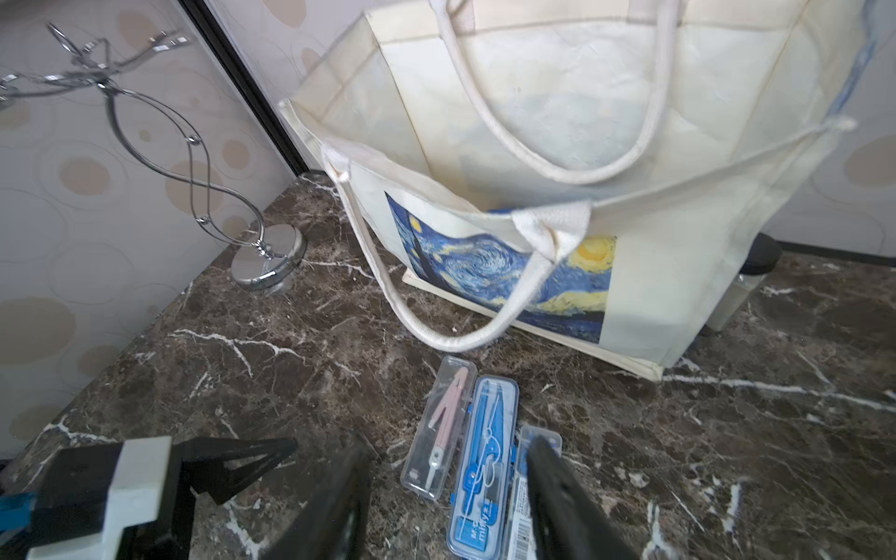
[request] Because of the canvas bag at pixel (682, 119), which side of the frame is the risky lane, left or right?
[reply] right
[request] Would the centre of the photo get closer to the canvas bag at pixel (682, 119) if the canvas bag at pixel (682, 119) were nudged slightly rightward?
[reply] no
